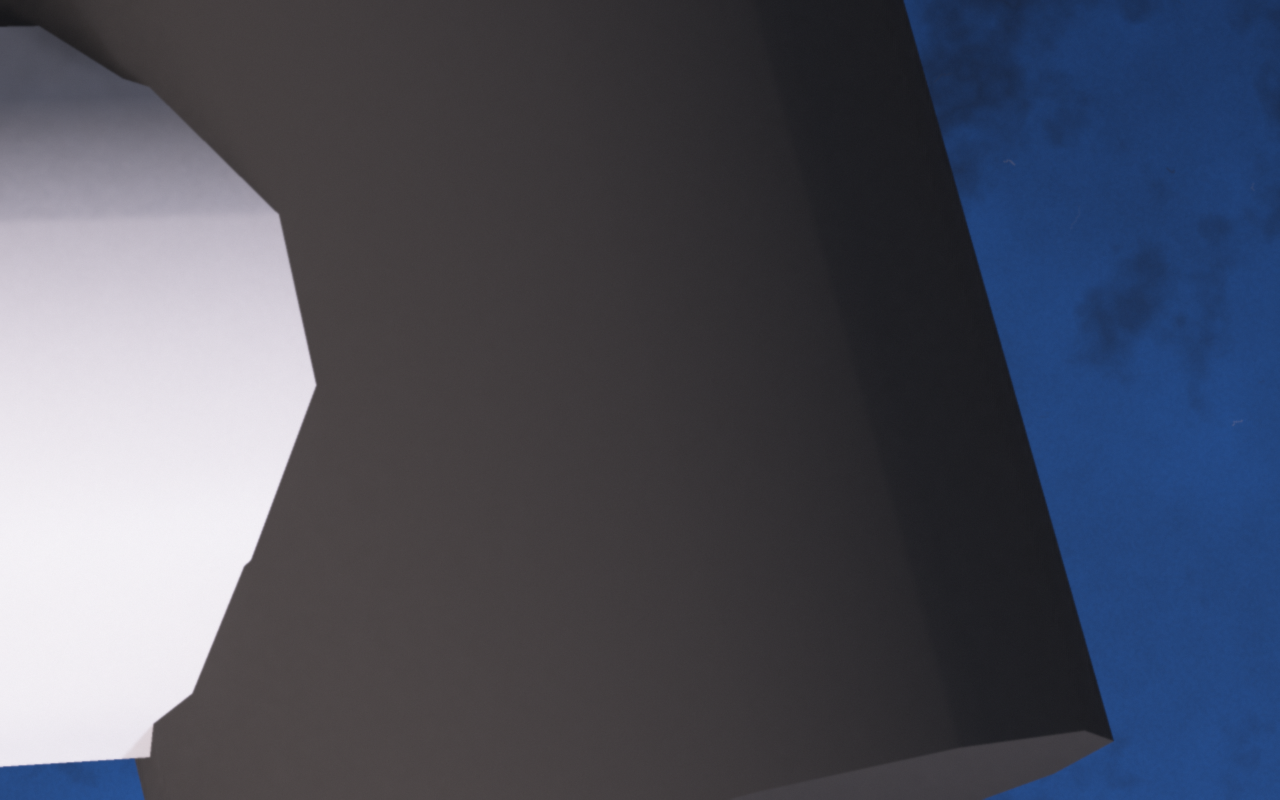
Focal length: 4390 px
The spot at pixel (x=483, y=663) has a depth from the camera of 17.7 inches.
The spot at pixel (x=662, y=321) sits 18.0 inches from the camera.
The range from the camera to the spot at pixel (x=48, y=263) is 17.9 inches.
From where the picture was taken, the spot at pixel (x=119, y=176) is about 18.2 inches away.
Seen from the camera, the spot at pixel (x=410, y=25) lies at a depth of 18.2 inches.
From the lens, the spot at pixel (x=414, y=55) is about 18.2 inches away.
The spot at pixel (x=95, y=398) appears at a camera distance of 17.9 inches.
Taking depth into account, the spot at pixel (x=414, y=55) and the spot at pixel (x=48, y=263) are 1.7 inches apart.
